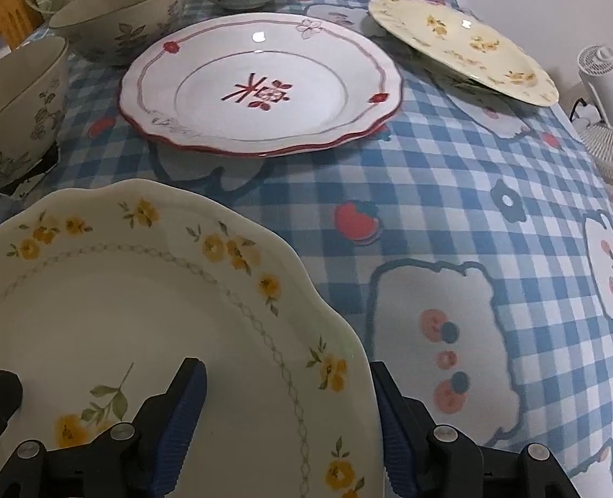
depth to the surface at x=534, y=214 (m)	0.19
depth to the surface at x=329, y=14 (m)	0.30
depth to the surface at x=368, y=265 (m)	0.16
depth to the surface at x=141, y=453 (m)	0.06
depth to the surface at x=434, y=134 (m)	0.21
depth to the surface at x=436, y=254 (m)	0.16
